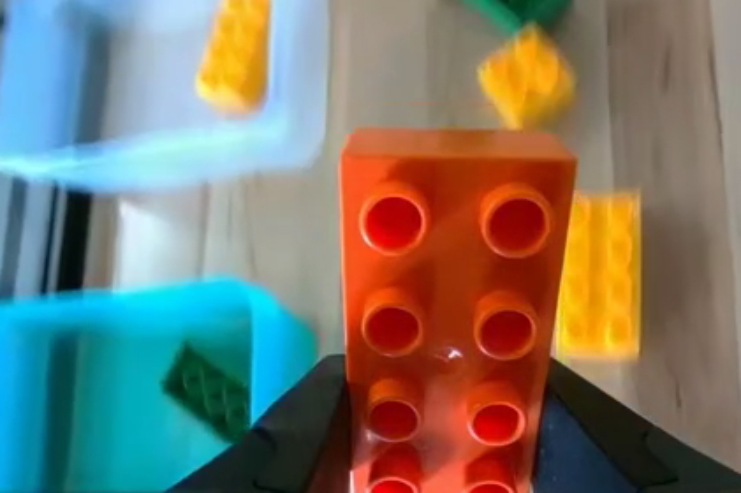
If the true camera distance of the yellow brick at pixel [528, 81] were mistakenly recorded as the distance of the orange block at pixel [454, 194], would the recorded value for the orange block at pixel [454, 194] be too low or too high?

too high

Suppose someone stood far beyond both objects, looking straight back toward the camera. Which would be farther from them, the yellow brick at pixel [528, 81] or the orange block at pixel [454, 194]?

the orange block

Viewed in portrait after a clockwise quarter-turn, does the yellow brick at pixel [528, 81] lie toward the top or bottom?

bottom

